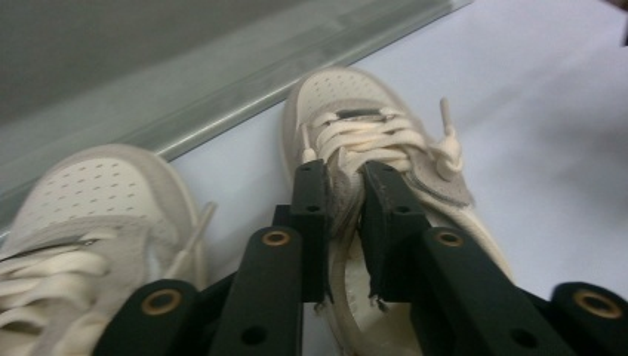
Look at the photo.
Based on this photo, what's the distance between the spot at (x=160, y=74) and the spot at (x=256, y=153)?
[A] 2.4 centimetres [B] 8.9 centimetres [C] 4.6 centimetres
B
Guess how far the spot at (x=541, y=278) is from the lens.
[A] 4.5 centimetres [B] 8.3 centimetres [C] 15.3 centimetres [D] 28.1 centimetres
C
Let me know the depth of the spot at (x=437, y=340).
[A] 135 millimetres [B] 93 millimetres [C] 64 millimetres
C
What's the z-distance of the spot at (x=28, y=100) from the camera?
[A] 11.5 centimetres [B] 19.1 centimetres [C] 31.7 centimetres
B
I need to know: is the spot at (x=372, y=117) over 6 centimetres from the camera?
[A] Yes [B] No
A
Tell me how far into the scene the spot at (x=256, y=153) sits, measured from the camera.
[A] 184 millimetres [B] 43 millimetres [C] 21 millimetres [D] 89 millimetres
A
